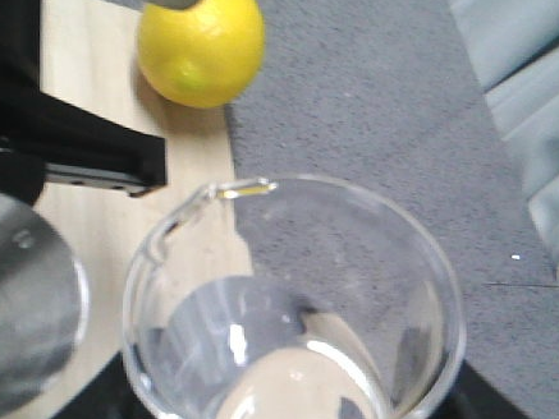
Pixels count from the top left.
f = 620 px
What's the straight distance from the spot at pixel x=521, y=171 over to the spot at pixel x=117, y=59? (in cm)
~38.6 centimeters.
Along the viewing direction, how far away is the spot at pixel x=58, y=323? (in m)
~0.134 meters.
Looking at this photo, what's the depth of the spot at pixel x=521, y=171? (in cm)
~56.6 centimeters.
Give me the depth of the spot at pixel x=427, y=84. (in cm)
~55.3 centimeters.
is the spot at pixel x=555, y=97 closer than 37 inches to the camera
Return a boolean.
True
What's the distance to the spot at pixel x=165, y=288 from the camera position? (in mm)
~108 millimeters.
